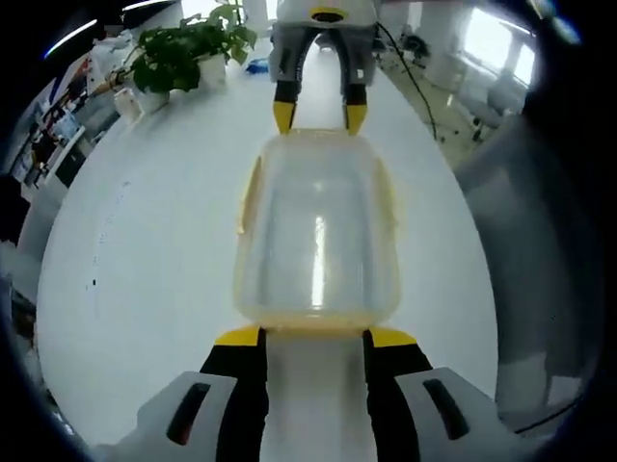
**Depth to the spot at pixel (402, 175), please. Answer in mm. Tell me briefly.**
About 261 mm.

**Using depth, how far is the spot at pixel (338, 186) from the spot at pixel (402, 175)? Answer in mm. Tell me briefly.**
Looks like 107 mm.

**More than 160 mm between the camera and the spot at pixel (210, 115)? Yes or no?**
yes

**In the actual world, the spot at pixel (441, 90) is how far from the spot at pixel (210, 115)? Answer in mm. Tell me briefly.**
About 3307 mm, straight-line.

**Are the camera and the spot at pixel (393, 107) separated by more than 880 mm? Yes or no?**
no

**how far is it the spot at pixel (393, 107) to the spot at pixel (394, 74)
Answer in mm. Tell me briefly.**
Best guess: 2914 mm.

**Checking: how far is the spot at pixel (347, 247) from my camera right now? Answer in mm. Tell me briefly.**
Depth: 198 mm.

